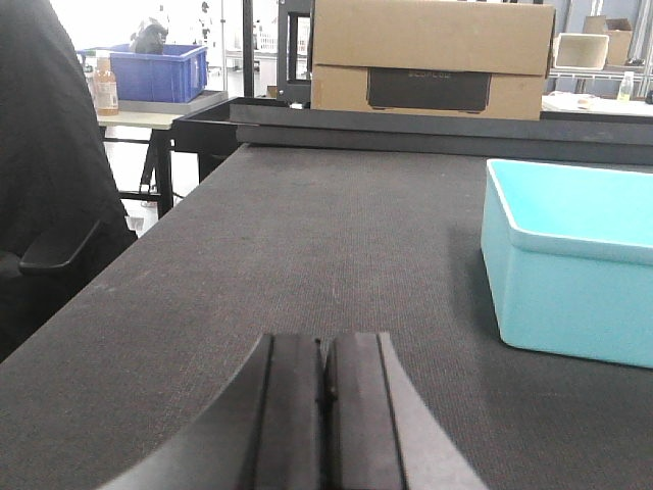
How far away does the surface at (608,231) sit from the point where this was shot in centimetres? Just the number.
55.0
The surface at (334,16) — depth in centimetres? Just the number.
99.4
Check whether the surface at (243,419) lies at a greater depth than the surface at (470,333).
no
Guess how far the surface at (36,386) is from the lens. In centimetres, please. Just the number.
34.0
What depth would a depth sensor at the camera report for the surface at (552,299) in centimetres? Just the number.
36.6
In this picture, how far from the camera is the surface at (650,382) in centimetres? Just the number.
35.1
